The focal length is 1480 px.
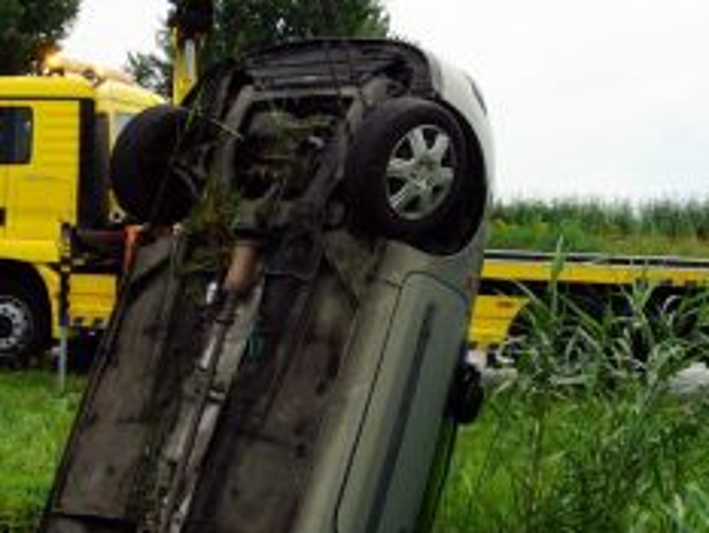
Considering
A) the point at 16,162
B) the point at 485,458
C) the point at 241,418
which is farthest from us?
the point at 16,162

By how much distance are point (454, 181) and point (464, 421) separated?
2.61 ft

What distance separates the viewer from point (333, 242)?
4.91 meters

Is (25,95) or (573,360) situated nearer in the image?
(573,360)

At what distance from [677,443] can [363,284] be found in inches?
56.6

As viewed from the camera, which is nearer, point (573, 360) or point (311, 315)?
point (311, 315)

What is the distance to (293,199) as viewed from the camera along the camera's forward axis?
512cm

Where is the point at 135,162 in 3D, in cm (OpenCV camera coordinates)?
(-84, -40, 562)

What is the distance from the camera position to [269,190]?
208 inches

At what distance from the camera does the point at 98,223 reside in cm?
1321

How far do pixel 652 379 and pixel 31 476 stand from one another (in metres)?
2.85

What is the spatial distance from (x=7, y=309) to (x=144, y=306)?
328 inches

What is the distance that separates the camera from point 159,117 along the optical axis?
561 centimetres

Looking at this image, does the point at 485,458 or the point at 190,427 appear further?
the point at 485,458

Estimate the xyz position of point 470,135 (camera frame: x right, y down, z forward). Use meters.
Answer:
(0.38, -0.44, 4.99)

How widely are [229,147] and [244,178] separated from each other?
17 cm

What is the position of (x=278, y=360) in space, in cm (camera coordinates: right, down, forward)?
(-25, 31, 480)

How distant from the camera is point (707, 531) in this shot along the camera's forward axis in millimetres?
5345

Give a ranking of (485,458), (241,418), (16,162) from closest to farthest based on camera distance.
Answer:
(241,418), (485,458), (16,162)

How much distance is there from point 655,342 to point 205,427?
185 cm

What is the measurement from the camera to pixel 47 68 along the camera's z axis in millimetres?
14017

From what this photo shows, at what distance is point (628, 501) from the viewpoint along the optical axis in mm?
5383

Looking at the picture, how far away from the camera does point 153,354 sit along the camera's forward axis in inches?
205
